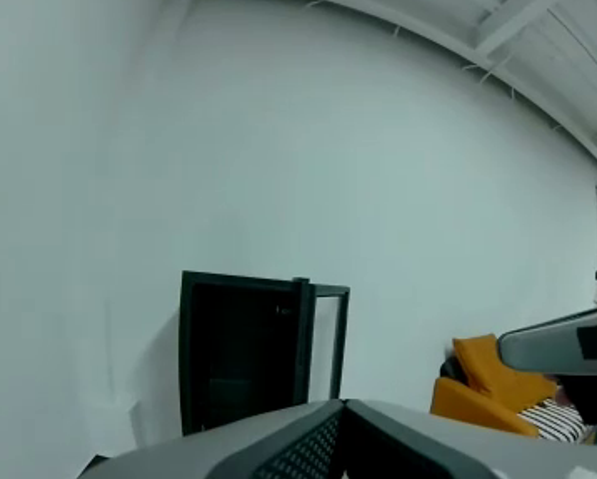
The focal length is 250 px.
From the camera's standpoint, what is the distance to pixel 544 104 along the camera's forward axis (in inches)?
54.10

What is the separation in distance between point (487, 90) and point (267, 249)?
6.411 ft

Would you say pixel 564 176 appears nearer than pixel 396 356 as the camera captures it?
No

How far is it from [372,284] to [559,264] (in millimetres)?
1686

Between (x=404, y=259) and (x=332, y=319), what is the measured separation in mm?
491

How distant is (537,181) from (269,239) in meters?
2.006

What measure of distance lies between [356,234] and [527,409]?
4.607ft

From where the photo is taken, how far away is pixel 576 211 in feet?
4.700

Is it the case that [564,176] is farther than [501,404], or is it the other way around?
[564,176]

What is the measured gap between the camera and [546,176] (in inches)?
56.10

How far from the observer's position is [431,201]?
1264 millimetres

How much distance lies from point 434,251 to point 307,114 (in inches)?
38.44

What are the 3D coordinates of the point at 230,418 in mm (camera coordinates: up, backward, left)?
(-746, -927, 324)

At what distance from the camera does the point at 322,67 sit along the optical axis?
51.62 inches

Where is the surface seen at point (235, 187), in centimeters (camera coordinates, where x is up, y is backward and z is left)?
(23.5, -116.7, 28.4)

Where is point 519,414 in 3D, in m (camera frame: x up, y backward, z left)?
(-0.917, -0.802, -1.148)

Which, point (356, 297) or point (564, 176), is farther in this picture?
point (564, 176)

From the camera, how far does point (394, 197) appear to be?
1242 millimetres

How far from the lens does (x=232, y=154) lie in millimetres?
1187

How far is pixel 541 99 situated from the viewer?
1352mm

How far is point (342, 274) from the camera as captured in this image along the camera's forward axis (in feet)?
3.797
